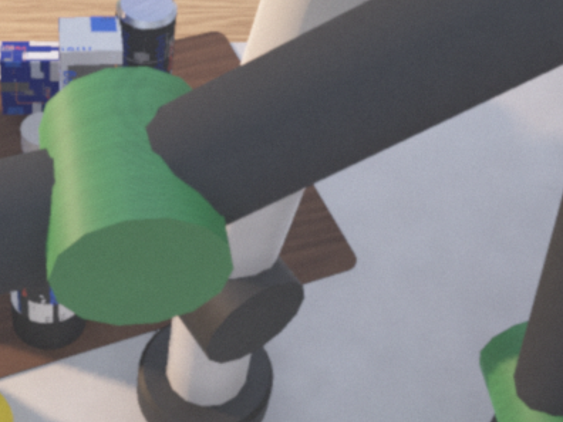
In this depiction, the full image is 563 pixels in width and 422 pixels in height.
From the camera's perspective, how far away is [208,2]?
2.128 meters

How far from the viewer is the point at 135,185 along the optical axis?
0.462 m

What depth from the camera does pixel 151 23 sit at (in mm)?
994

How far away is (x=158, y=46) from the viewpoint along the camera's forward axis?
39.96 inches

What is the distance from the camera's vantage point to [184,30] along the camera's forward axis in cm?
207.4

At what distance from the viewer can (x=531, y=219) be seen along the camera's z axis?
109.3cm

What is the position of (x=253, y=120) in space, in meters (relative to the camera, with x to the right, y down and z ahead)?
(-0.011, -0.036, 0.463)

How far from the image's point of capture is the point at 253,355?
0.924m

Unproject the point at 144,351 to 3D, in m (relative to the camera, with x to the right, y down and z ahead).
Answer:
(-0.106, 0.109, 0.915)

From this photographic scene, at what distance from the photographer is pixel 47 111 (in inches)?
19.92

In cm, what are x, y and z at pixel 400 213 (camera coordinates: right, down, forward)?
(10.7, 0.2, 107.7)

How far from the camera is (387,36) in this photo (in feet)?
1.482
